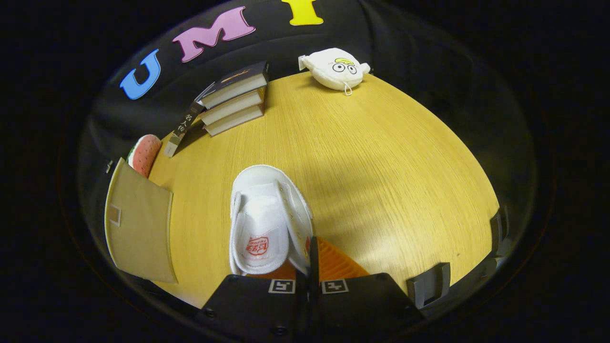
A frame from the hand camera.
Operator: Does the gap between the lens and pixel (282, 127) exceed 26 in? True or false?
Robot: False.
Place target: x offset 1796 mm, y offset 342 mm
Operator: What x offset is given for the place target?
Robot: The x offset given for the place target is 1796 mm.
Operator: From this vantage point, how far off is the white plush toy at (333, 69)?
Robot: 11.0 in.
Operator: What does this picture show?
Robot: A fisheye view from a gripper shows a white shoe on a wooden surface, with a stack of books, a white item with a cartoon face and a beige object around it, and colourful letters on the dark background.
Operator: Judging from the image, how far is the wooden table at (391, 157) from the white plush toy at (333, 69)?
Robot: 10.8 in.
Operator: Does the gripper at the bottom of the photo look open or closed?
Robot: mostly closed
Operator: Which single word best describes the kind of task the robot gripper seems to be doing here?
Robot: Manipulation
